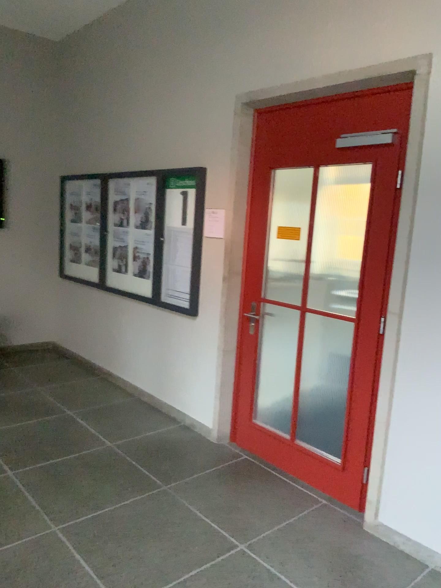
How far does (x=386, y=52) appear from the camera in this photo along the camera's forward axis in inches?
98.2

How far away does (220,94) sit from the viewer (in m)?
3.46

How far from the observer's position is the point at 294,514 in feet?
8.96

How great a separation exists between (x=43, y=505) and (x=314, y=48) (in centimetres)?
300

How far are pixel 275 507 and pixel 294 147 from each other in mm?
2168

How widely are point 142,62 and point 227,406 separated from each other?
297 cm

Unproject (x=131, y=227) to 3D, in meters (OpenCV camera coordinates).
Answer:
(-0.80, -0.54, 4.39)

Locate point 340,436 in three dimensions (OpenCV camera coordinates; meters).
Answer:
(0.72, 0.89, 2.92)

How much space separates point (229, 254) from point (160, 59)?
5.96 ft

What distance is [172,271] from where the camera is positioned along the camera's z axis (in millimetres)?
3959

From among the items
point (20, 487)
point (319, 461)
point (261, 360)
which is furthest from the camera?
point (261, 360)

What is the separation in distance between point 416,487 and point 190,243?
2.20 m

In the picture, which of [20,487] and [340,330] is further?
[340,330]

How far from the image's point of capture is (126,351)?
4.55m

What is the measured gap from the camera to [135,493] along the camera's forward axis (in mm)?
2846

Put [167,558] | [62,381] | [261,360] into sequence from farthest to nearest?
[62,381] > [261,360] > [167,558]

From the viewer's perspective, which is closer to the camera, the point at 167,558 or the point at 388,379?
the point at 167,558

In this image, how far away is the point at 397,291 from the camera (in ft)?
8.17

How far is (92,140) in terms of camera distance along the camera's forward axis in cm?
491

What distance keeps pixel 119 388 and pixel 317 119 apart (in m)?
2.94

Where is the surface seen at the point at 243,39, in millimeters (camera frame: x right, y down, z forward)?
(160, -1663, 3273)

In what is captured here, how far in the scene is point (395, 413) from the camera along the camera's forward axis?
2527 mm

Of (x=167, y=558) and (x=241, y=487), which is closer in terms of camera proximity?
(x=167, y=558)
